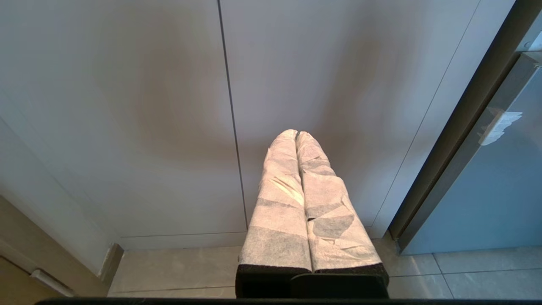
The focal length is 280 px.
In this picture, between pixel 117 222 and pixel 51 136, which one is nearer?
pixel 51 136

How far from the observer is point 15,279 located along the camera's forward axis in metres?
0.639

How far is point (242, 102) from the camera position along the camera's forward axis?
62.1 centimetres

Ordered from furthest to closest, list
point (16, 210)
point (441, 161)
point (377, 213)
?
point (377, 213) > point (441, 161) > point (16, 210)

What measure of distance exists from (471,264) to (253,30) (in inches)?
46.13

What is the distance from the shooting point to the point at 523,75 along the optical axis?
21.04 inches

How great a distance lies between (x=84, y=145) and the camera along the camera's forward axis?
67.2cm

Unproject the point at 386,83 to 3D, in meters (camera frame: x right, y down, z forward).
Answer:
(0.257, -0.156, 0.609)

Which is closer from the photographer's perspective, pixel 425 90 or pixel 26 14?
pixel 26 14

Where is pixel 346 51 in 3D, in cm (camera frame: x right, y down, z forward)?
(15.1, -20.4, 55.0)

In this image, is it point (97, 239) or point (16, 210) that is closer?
point (16, 210)

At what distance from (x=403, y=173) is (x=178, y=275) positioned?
87.5 cm

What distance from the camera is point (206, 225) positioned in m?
0.988

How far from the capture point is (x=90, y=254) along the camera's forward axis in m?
0.899

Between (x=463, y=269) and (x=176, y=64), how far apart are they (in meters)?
1.210

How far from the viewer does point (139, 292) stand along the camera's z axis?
0.992m

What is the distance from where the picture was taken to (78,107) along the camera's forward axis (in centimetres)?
59.5

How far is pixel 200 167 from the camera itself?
2.501ft

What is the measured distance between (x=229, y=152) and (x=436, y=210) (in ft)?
2.129

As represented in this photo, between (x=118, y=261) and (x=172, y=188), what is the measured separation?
1.590 feet

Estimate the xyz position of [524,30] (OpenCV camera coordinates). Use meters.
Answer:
(0.490, -0.239, 0.532)

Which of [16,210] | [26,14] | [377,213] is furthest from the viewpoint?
[377,213]

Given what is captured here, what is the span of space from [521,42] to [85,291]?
4.282 feet
